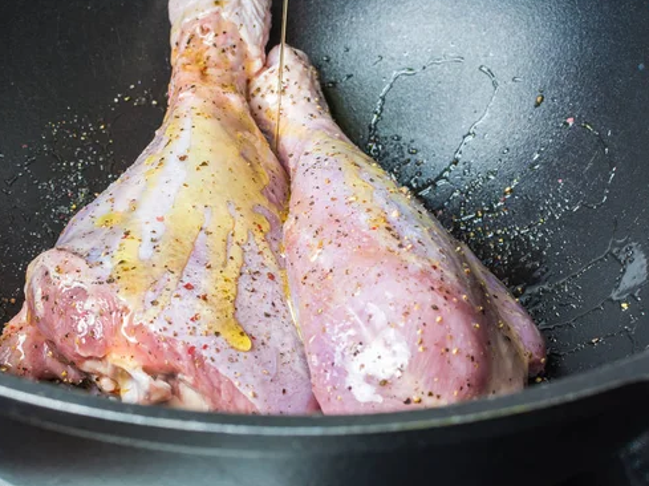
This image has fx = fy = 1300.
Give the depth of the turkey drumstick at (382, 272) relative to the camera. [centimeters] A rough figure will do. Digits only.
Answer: 56
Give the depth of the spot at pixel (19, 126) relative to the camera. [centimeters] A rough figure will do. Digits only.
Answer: 72
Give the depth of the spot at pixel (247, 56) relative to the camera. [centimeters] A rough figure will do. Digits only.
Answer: 73
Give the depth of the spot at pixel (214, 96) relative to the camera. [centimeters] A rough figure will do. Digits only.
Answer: 69
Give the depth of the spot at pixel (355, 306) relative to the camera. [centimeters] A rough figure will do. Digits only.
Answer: 55
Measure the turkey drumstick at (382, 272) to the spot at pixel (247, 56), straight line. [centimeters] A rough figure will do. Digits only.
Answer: 22
